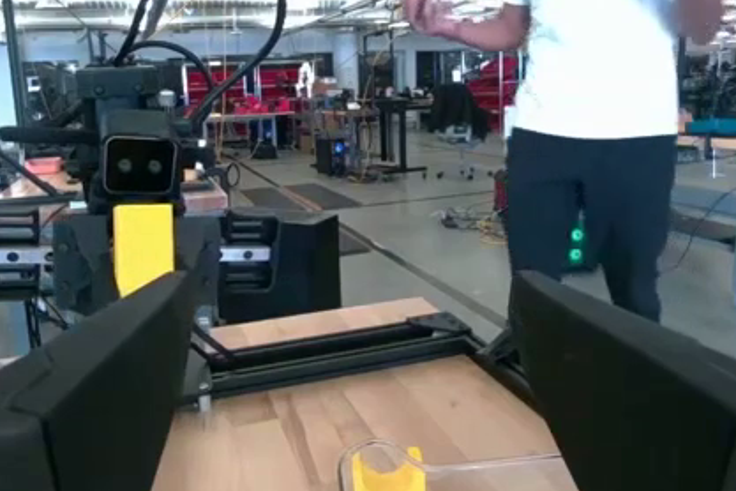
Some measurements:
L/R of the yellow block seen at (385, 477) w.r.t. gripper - Right.
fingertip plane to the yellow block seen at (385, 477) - 0.243m.
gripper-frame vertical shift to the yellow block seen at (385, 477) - Down by 0.310m.
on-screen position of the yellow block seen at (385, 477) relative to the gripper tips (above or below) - Below.
